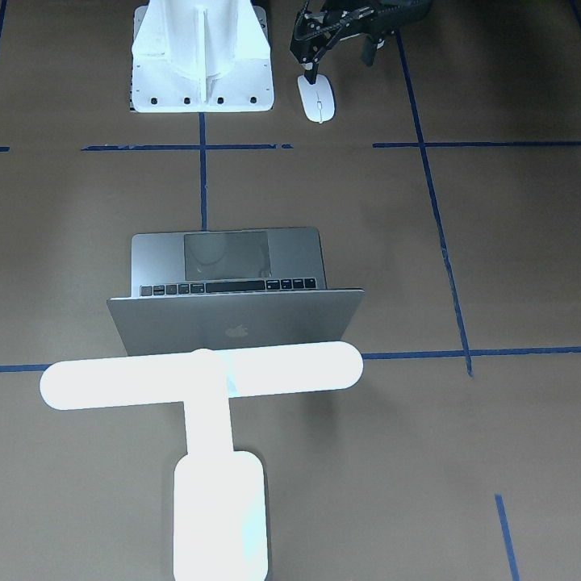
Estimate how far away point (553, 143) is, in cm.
103.7
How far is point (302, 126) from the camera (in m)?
1.026
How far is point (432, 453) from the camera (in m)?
0.793
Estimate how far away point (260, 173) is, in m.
0.978
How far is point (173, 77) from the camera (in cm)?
104.2
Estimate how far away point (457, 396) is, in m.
0.835
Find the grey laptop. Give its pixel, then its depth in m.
(202, 288), 0.871 m
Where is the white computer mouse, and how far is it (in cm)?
(318, 102), 101.5 cm
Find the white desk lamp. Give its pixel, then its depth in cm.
(220, 519), 42.7 cm
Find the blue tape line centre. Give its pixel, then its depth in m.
(203, 181), 0.965 m
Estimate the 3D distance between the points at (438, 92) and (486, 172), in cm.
19.3
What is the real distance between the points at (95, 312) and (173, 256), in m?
0.151
